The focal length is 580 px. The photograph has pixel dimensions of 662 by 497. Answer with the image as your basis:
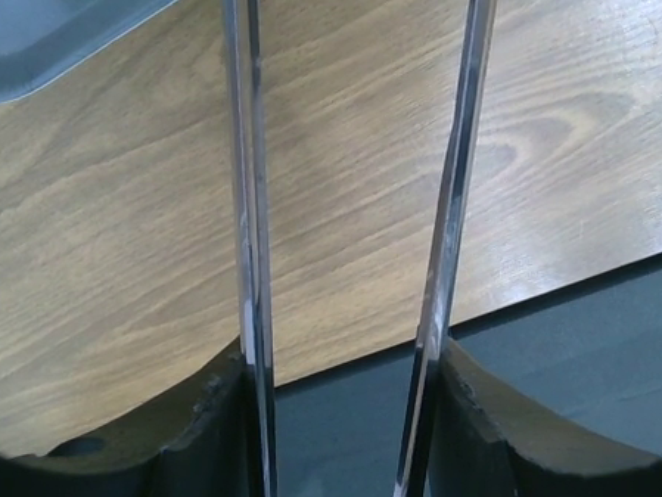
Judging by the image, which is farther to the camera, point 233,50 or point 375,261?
point 375,261

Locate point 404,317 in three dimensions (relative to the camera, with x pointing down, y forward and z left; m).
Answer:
(0.030, 0.251, -0.032)

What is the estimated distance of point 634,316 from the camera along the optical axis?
0.242 metres

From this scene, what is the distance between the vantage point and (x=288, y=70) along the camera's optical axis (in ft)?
0.640

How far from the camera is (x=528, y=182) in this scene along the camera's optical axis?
0.212 metres

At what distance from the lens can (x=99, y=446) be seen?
7.5cm

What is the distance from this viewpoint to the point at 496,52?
7.38 inches

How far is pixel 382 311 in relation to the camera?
250mm

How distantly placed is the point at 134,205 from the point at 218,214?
33mm

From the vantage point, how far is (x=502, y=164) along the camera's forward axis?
0.685ft

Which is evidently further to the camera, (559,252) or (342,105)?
(559,252)

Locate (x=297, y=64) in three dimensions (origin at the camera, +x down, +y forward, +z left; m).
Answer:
(-0.061, 0.194, 0.011)

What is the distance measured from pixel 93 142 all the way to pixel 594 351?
22.6cm

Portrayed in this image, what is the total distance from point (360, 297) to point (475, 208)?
6.2 cm

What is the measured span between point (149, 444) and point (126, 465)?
0.045 ft

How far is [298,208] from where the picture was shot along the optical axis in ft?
0.736

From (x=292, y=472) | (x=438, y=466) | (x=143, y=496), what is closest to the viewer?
(x=143, y=496)

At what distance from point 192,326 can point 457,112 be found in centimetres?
14.8

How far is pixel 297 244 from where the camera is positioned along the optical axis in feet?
0.766

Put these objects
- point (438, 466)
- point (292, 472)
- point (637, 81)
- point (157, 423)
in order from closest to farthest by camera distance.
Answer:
point (157, 423), point (438, 466), point (637, 81), point (292, 472)

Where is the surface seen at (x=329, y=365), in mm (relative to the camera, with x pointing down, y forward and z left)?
(55, 270, 1)

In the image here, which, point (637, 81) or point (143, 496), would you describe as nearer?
point (143, 496)

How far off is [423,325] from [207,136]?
12.1cm
